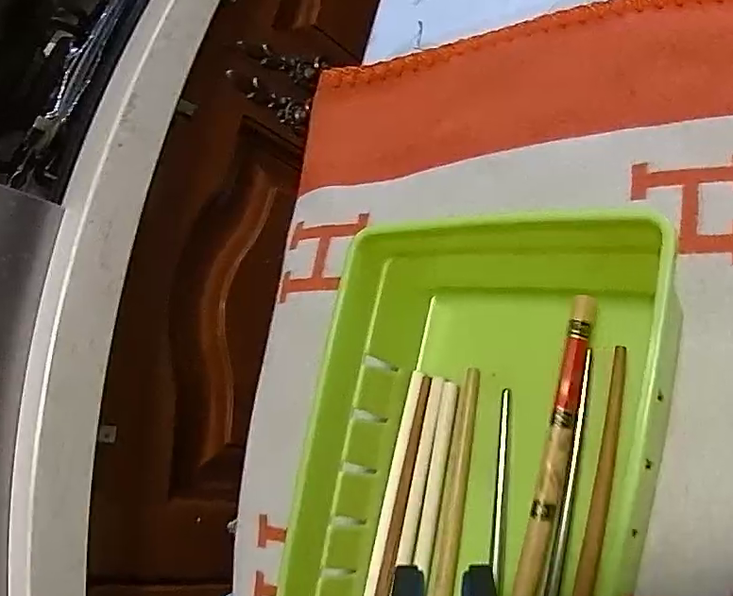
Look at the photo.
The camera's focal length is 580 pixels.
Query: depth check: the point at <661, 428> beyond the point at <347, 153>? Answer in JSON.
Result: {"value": false}
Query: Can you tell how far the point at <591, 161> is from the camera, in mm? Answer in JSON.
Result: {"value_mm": 213}
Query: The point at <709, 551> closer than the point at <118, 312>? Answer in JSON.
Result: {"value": true}
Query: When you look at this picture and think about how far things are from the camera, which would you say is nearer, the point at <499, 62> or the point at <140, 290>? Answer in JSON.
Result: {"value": "point at <499, 62>"}
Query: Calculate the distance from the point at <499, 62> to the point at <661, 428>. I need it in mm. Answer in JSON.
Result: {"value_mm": 190}
